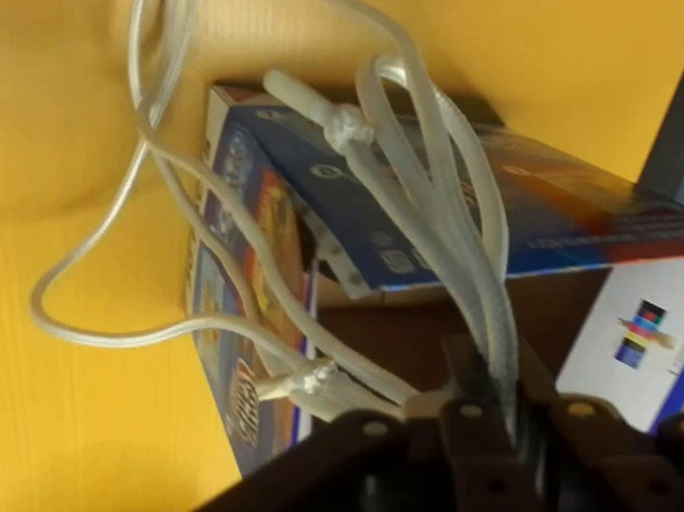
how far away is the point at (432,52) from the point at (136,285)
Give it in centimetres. About 25.5 cm.
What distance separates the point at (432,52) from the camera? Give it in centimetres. That's 46.9 cm.
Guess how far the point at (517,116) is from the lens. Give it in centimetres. Somewhere near 52.1 cm.
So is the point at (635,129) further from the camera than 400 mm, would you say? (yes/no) yes
